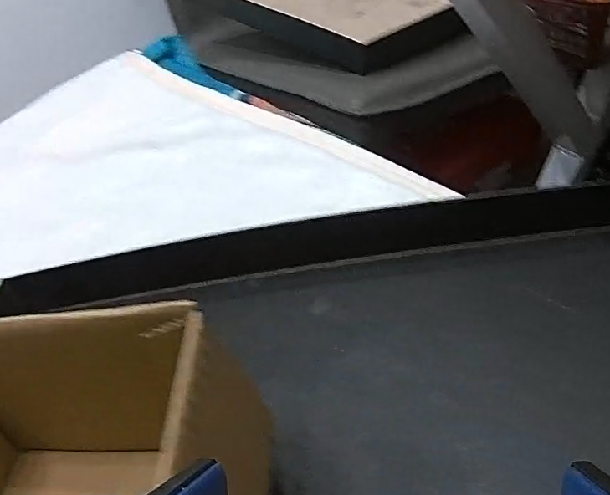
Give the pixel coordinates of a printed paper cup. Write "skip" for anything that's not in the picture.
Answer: skip
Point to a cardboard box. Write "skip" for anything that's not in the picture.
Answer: (x=224, y=420)
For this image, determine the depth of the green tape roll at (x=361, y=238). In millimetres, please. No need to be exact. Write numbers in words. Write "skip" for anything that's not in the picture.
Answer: skip
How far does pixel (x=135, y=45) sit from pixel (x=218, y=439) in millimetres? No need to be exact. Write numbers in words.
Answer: one thousand five hundred eighty-eight millimetres
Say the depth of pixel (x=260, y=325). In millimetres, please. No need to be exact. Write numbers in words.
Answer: three hundred twenty-five millimetres
